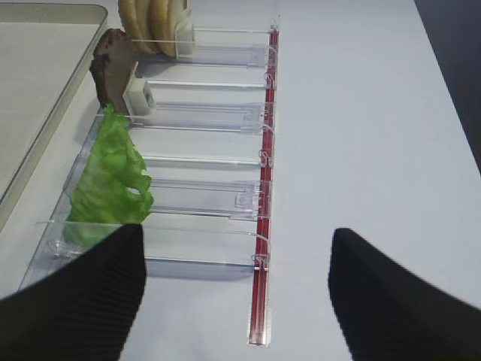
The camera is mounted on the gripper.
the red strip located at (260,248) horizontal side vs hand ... Right.
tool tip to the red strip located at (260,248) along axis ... 14.8 cm.
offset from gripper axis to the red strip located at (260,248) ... 1.6 cm to the right, 10.1 cm down.
